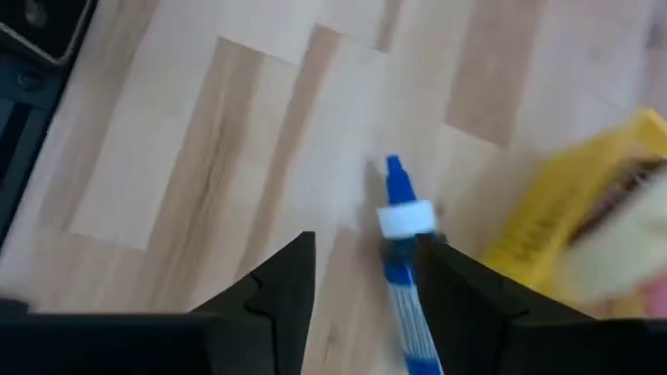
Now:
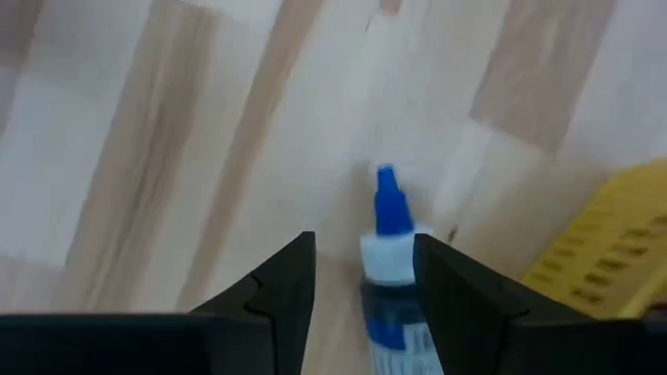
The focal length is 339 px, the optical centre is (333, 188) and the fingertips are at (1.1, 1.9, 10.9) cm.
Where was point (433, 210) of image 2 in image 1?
[425, 191]
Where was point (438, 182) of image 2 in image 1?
[427, 169]
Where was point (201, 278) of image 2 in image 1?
[253, 257]
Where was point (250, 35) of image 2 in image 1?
[287, 67]
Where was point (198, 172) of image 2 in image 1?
[251, 169]
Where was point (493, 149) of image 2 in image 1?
[463, 145]
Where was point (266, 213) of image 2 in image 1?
[303, 198]
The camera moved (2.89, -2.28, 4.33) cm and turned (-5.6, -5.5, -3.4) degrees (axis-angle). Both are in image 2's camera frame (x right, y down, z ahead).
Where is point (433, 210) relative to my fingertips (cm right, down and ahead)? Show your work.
In image 1: (425, 191)
Lens distortion: small
Corrected for the turn = (425, 191) rotated by (5.6, 5.5, 3.4) degrees = (462, 164)
Shift in y = 164 − 210 = -46 px
Pixels from centre = 164 − 188 = -24 px
Depth = (focal length × move down − pixels from centre × move ahead) ÷ shift = (339 × (-2.28) − (-24) × 4.33) ÷ (-46) = (-772.92 − (-103.92)) ÷ (-46) = -669 ÷ (-46) = 14.5 cm
Right of the camera = (x − centre x) × depth ÷ focal length = (433 − 333) × 14.5 ÷ 339 = 4.3 cm
Down from the camera = (y − centre y) × depth ÷ focal length = (210 − 188) × 14.5 ÷ 339 = 0.9 cm
From the fingertips = (right, down, depth) − fingertips = (4.3, 0.9, 14.5) − (1.1, 1.9, 10.9) = (3.2, -1.0, 3.6) cm
Between the fingers? no
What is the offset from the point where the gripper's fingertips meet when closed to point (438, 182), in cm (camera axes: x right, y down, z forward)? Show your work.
In image 1: (427, 169)
Lens distortion: small
Corrected for the turn = (427, 169) rotated by (5.6, 5.5, 3.4) degrees = (466, 141)
Shift in y = 141 − 182 = -41 px
Pixels from centre = 141 − 188 = -47 px
Depth = (focal length × move down − pixels from centre × move ahead) ÷ shift = (339 × (-2.28) − (-47) × 4.33) ÷ (-41) = (-772.92 − (-203.51)) ÷ (-41) = -569.41 ÷ (-41) = 13.9 cm
Right of the camera = (x − centre x) × depth ÷ focal length = (438 − 333) × 13.9 ÷ 339 = 4.3 cm
Down from the camera = (y − centre y) × depth ÷ focal length = (182 − 188) × 13.9 ÷ 339 = -0.2 cm
From the fingertips = (right, down, depth) − fingertips = (4.3, -0.2, 13.9) − (1.1, 1.9, 10.9) = (3.2, -2.1, 3.0) cm
Between the fingers? no
